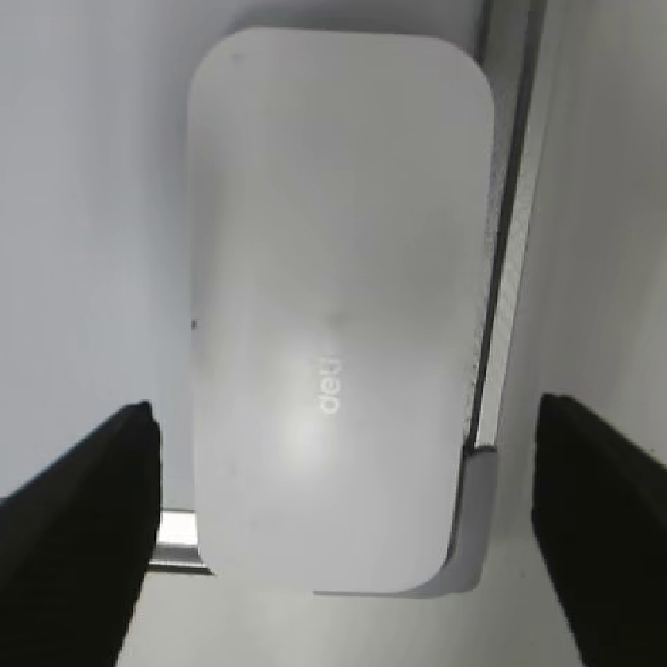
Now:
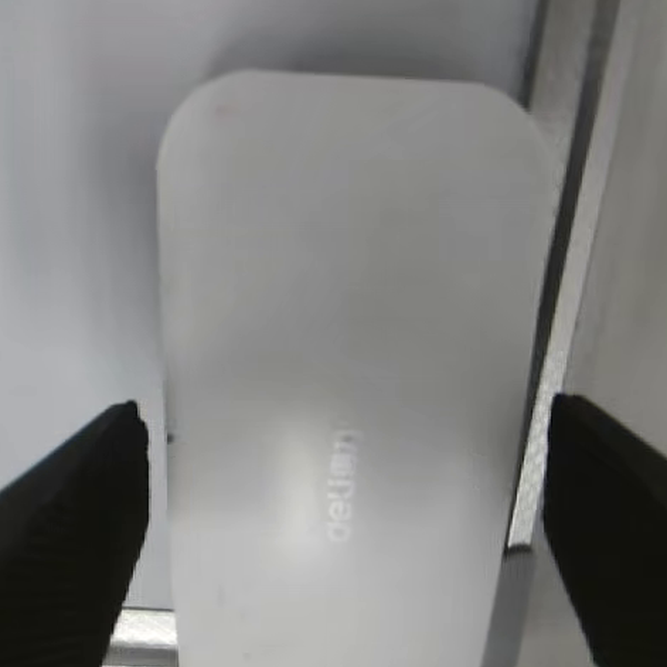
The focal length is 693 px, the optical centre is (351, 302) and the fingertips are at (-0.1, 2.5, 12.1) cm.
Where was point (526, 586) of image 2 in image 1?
[490, 484]
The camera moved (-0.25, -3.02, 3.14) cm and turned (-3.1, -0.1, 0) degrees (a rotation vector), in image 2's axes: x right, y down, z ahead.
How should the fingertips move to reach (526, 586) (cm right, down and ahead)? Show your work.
Match in image 1: (490, 484)
Lens distortion: small
With the camera's turn undone = (490, 484) rotated by (3.1, 0.1, 0) degrees = (490, 444)
Parallax in y = 444 - 586 = -142 px
Pixels from centre = 444 - 302 = 142 px
Depth = (focal length × move down - pixels from centre × move ahead) / parallax = (693 × (-3.02) - 142 × 3.14) / (-142) = (-2092.86 - 445.88) / (-142) = -2538.74 / (-142) = 17.9 cm
Right of the camera = (x - centre x) × depth / focal length = (526 - 351) × 17.9 / 693 = 4.5 cm
Down from the camera = (y - centre y) × depth / focal length = (586 - 302) × 17.9 / 693 = 7.3 cm
Offset = (right, down, depth) - fingertips = (4.5, 7.3, 17.9) - (-0.1, 2.5, 12.1) = (4.6, 4.8, 5.8) cm
Between the fingers? no
